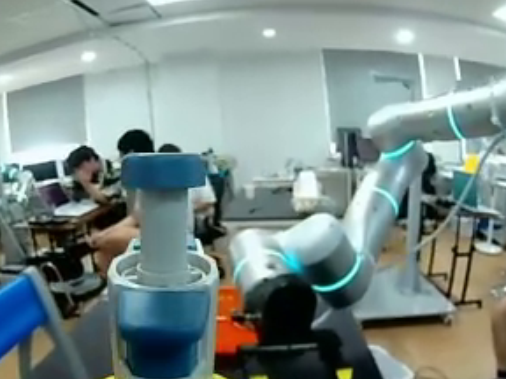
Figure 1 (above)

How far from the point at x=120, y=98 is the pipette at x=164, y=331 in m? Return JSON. {"result_m": 5.79}
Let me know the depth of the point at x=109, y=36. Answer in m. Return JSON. {"result_m": 3.73}
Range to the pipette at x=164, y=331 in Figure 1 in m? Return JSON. {"result_m": 0.07}
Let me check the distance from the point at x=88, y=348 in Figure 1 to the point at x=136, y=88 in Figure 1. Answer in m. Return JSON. {"result_m": 5.18}
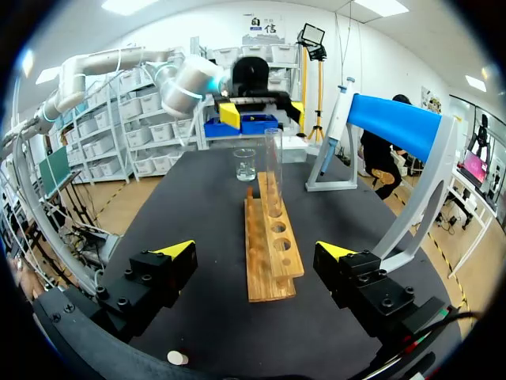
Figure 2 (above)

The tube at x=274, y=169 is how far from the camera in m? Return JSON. {"result_m": 0.20}
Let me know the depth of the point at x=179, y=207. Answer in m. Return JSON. {"result_m": 0.40}
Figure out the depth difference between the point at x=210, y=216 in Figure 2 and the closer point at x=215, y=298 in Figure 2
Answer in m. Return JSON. {"result_m": 0.17}
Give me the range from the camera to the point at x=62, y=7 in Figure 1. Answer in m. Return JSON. {"result_m": 2.88}
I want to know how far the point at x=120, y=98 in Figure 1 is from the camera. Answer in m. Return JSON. {"result_m": 5.33}
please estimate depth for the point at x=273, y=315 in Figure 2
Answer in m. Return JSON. {"result_m": 0.18}
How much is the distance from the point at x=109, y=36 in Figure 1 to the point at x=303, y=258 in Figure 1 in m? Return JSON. {"result_m": 3.98}
